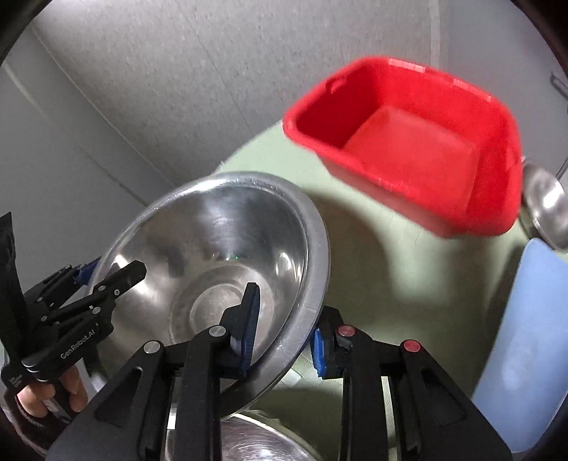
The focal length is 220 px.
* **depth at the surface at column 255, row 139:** 33.9 centimetres
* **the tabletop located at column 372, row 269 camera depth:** 19.7 centimetres
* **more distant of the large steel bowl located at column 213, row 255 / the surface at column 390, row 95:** the surface at column 390, row 95
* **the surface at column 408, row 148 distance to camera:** 23.2 centimetres
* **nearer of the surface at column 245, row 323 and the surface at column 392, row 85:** the surface at column 245, row 323
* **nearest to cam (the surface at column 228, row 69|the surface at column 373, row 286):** the surface at column 373, row 286
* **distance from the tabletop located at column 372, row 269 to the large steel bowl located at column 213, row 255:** 15.5 centimetres
